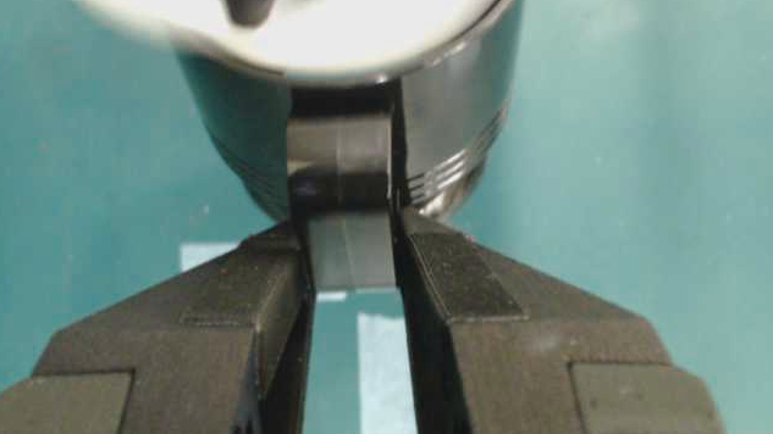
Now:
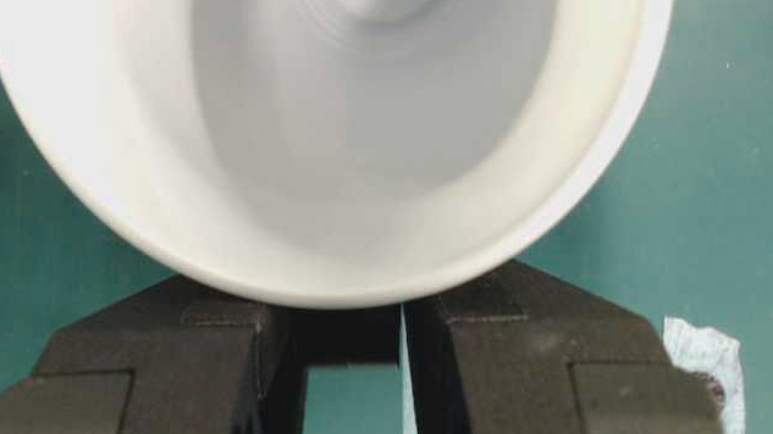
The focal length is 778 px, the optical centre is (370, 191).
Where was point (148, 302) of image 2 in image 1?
on the gripper
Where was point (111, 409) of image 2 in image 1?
on the gripper
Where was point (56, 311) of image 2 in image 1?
hidden
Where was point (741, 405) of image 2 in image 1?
hidden
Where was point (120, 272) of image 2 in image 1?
hidden
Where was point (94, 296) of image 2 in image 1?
hidden
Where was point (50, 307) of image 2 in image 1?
hidden
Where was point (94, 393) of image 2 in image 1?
on the gripper
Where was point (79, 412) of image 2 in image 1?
on the gripper
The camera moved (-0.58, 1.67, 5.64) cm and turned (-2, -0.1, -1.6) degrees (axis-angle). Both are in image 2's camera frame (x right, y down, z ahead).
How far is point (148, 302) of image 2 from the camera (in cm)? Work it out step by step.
Match in image 1: it moves with the camera, so can't triangulate
Estimated depth ≈ 9.7 cm
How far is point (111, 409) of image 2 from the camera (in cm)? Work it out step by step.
Match in image 1: it moves with the camera, so can't triangulate
Estimated depth ≈ 7.5 cm
